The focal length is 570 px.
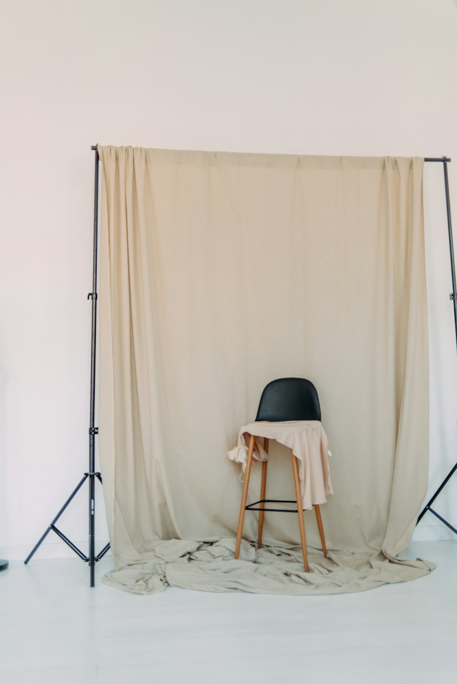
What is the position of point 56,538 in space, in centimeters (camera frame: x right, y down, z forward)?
(-91, 104, 302)

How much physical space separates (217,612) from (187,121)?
255 cm

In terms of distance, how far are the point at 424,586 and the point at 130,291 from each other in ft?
6.54

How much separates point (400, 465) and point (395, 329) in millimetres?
740

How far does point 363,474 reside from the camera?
122 inches

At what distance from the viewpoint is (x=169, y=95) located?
10.7 ft

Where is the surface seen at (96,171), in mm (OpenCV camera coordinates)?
(-681, -884, 2943)

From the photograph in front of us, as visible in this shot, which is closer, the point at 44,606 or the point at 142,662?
the point at 142,662

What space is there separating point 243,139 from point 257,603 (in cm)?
244

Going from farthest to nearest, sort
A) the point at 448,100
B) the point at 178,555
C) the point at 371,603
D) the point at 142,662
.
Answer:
the point at 448,100
the point at 178,555
the point at 371,603
the point at 142,662

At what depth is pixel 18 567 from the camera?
2857mm

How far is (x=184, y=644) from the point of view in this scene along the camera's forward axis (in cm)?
198

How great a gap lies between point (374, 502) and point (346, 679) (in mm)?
1434

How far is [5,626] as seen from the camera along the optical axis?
7.05 feet

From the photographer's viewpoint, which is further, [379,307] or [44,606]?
[379,307]

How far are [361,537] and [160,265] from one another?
71.6 inches

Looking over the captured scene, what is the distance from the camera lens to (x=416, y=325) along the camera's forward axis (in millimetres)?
3105

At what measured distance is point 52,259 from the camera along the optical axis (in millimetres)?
3125

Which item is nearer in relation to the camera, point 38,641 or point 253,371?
point 38,641

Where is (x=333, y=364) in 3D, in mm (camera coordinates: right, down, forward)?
(580, 125, 3152)

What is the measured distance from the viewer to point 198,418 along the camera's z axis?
3.07m

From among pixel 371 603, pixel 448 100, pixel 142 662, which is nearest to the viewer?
pixel 142 662

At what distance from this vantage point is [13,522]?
3.02m
